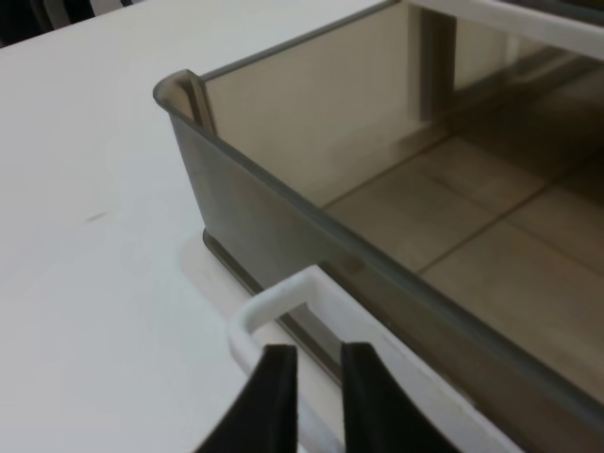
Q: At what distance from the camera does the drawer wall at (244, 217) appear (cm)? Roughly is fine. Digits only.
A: 23
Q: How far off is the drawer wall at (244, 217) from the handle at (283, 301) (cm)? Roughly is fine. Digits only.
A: 5
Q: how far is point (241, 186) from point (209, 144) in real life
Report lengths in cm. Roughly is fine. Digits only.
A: 2
